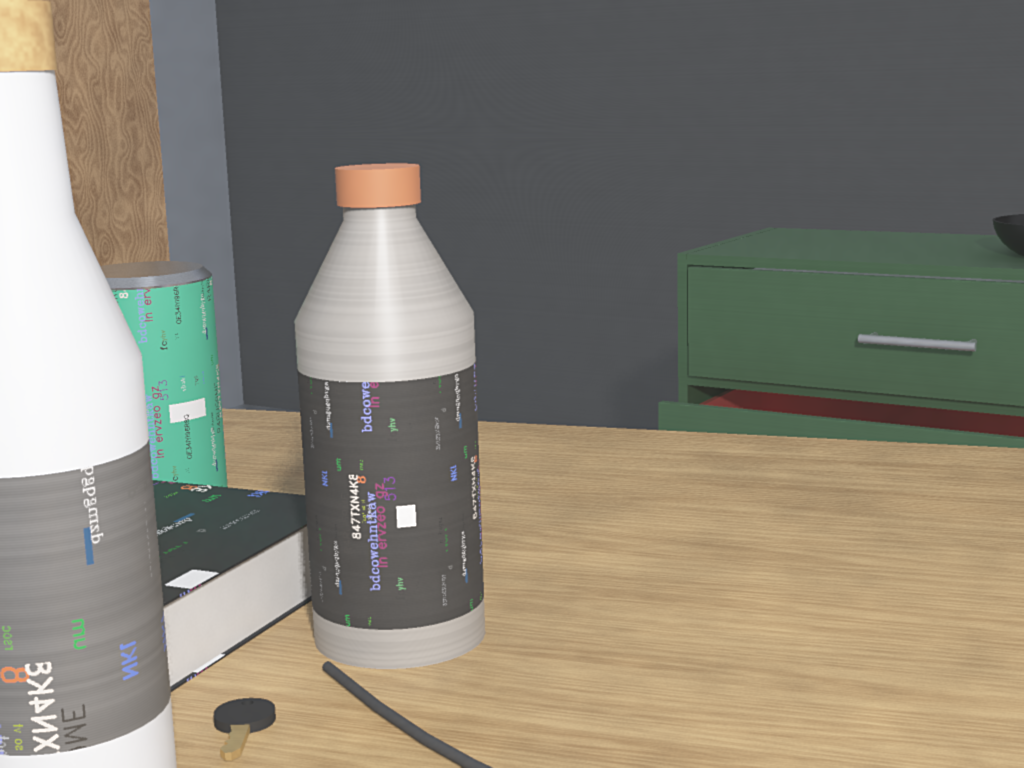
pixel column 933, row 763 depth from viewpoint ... 45 cm.
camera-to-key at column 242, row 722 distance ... 49 cm.
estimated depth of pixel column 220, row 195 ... 485 cm.
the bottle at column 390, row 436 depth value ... 52 cm.
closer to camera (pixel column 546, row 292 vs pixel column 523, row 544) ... Pixel column 523, row 544.
